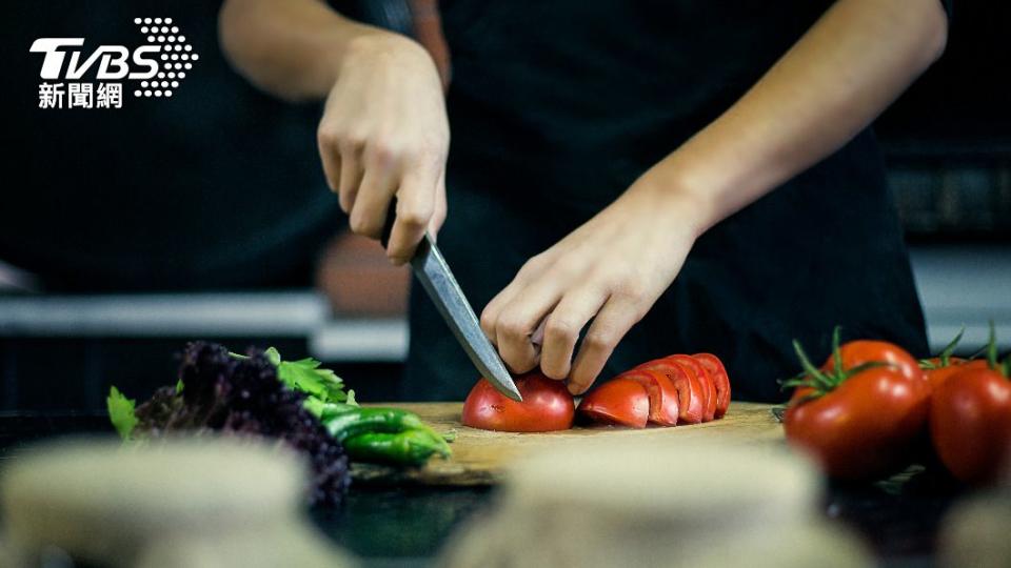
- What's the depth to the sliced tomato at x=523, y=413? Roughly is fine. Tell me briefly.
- Depth: 1124 mm.
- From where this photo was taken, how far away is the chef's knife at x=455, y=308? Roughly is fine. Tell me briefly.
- 1130 mm, roughly.
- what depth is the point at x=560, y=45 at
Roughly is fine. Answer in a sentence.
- It's roughly 1396 mm from the lens.
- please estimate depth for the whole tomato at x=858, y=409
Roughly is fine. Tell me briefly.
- Somewhere near 931 mm.
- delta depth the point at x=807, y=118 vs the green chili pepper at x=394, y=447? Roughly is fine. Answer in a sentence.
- Depth difference is 192 mm.
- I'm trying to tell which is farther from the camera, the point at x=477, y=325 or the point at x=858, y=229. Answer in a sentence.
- I think the point at x=858, y=229.
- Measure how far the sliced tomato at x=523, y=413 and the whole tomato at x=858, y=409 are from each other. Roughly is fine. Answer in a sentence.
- The distance is about 260 mm.
